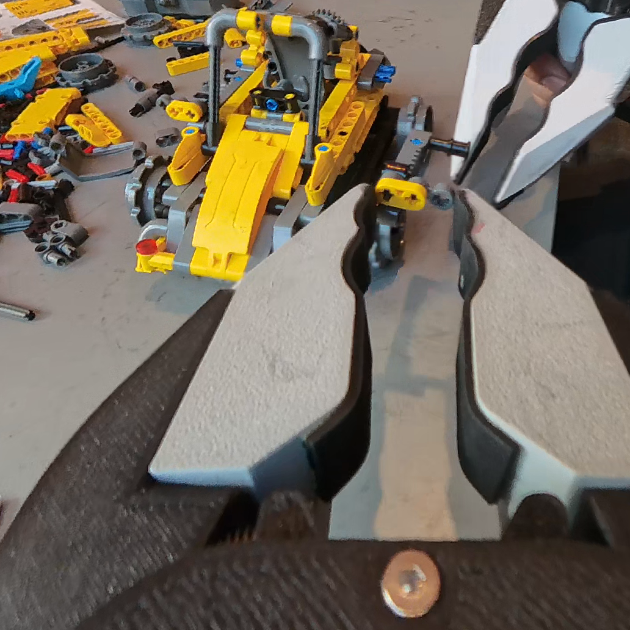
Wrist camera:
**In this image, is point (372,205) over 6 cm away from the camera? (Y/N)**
Y

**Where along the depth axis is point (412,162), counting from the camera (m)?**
0.161 m

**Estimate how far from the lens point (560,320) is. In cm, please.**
8.1 cm

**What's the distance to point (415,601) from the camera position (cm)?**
5.7 cm

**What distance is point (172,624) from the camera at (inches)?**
2.2 in

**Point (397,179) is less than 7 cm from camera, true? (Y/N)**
N

